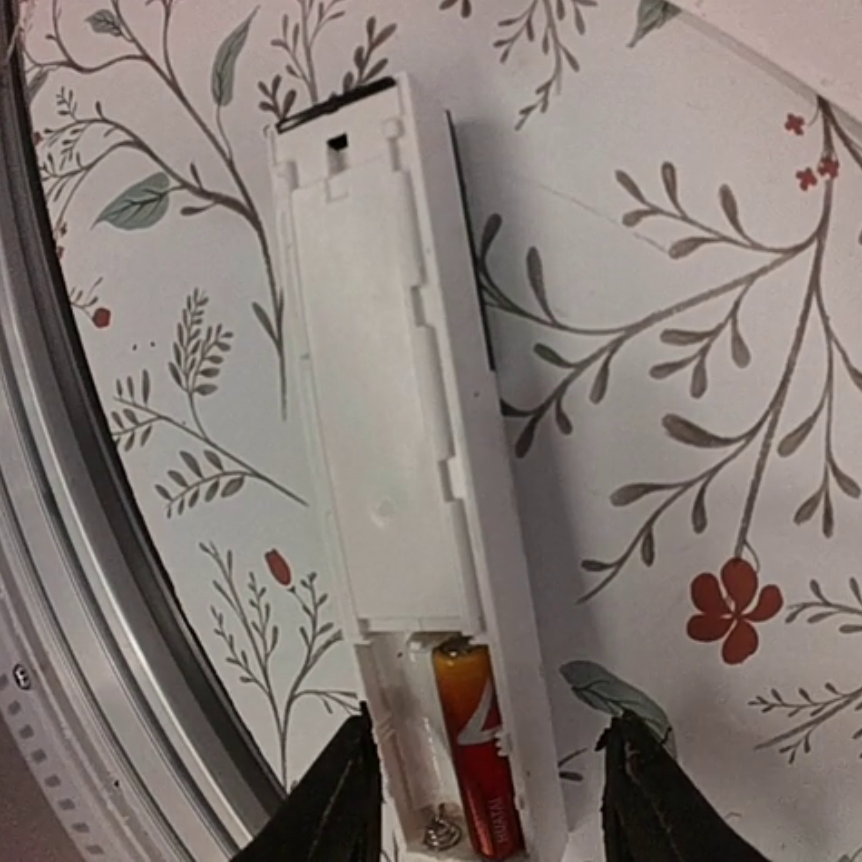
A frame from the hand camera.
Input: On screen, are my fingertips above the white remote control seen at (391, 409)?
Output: No.
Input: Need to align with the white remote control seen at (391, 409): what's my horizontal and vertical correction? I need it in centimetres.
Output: Adjust 1.5cm to the left and 4.9cm up.
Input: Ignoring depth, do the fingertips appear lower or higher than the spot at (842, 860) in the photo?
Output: In the photo, the fingertips appear higher than the spot at (842, 860).
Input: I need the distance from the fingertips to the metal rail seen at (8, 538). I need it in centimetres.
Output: It measures 18.8cm.
